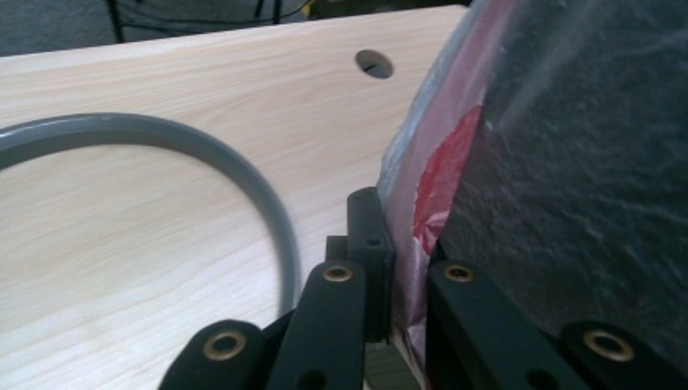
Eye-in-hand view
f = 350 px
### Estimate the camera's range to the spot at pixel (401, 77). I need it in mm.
424 mm or so.

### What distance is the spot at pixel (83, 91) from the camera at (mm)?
Maybe 290 mm.

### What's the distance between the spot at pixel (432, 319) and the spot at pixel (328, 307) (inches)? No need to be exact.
Estimated: 1 in.

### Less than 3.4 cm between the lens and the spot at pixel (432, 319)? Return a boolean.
false

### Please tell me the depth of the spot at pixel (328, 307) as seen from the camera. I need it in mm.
62 mm, roughly.

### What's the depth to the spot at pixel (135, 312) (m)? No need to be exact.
Roughly 0.22 m from the viewpoint.

